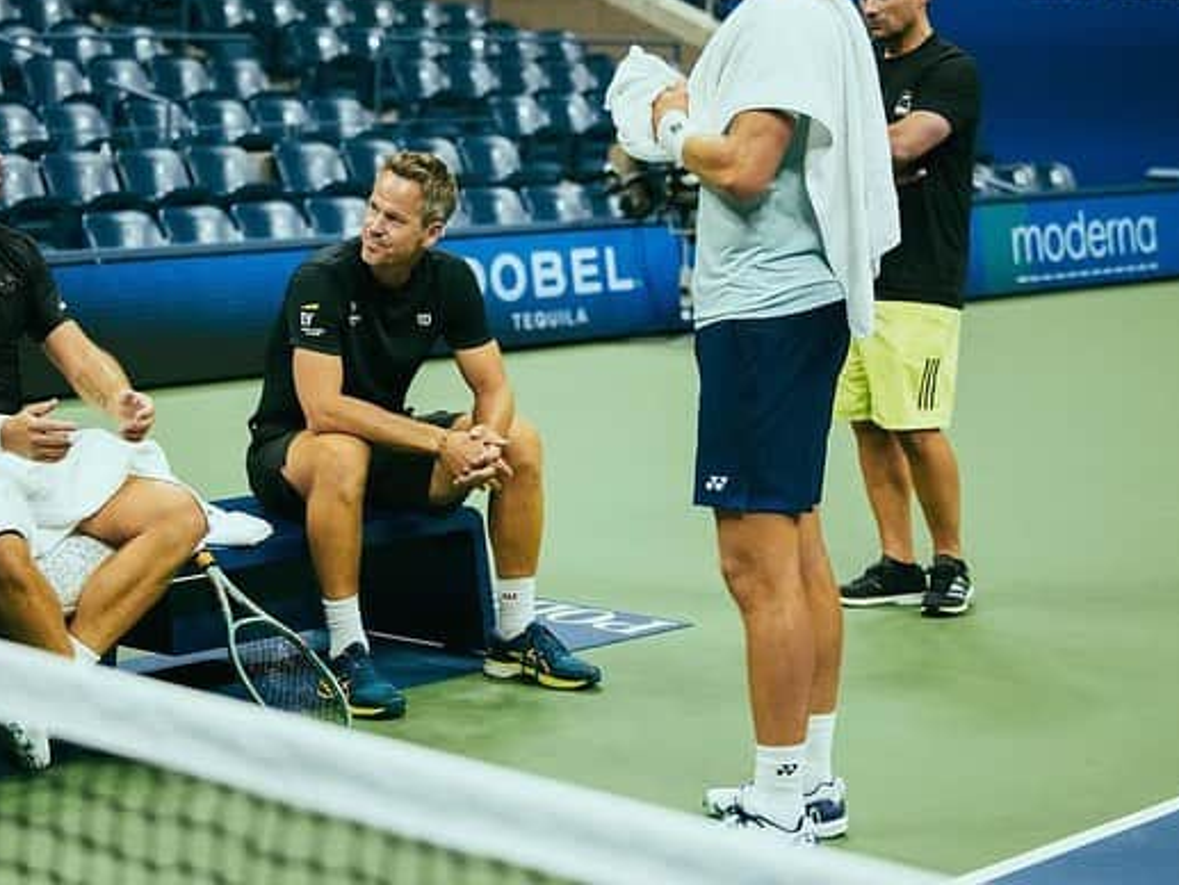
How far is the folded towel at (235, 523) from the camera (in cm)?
643.4
